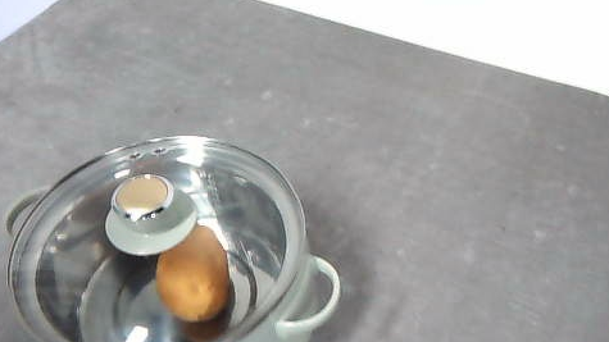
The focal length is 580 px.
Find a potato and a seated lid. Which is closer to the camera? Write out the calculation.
Potato: at (194, 274), depth: about 49.7 cm
Seated lid: at (154, 245), depth: about 43.9 cm
Comparison: 43.9 < 49.7
Closer to the camera: seated lid
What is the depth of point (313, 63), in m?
0.85
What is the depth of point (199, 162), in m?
0.53
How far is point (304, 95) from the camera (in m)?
0.80
